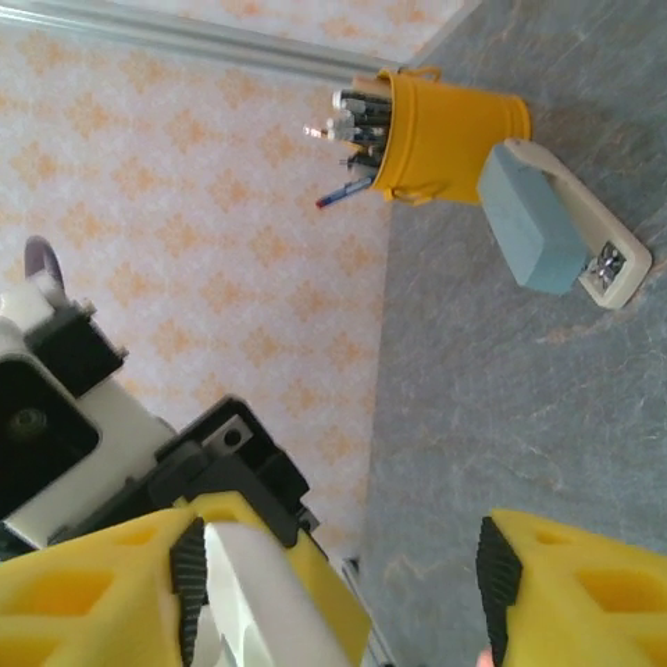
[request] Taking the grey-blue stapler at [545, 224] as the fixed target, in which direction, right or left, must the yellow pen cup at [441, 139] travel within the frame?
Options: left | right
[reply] right
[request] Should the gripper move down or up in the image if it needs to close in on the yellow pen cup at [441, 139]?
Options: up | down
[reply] up
